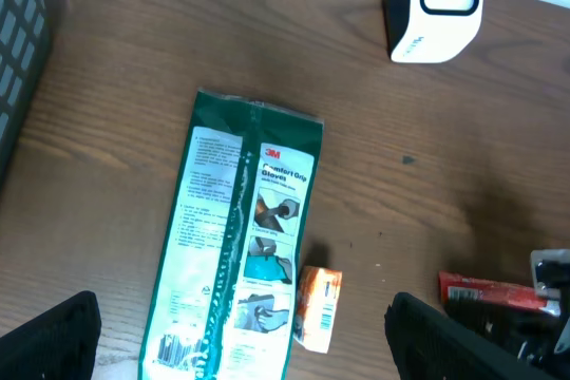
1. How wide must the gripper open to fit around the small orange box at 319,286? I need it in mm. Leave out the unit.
36
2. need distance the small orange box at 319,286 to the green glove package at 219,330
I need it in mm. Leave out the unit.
101
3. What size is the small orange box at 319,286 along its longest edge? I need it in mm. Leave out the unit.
75
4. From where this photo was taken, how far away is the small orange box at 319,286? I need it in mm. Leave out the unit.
322
